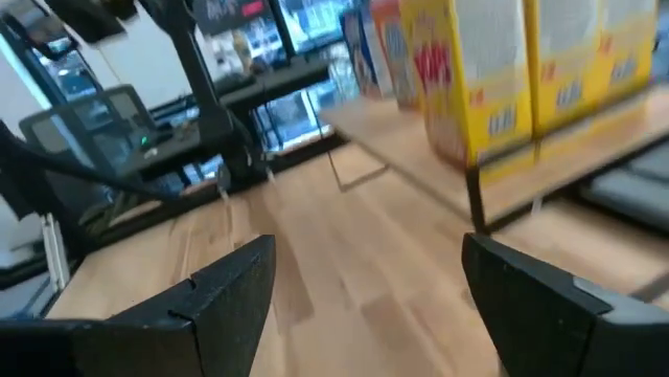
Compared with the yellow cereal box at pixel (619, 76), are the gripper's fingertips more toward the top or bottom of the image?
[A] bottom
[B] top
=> A
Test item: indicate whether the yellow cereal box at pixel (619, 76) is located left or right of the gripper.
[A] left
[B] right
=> B
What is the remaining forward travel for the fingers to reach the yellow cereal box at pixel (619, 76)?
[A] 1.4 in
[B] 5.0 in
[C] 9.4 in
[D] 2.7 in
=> B
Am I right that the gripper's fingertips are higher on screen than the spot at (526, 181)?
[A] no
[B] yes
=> A
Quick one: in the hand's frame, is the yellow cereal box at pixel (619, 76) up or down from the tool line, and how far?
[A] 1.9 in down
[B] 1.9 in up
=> B
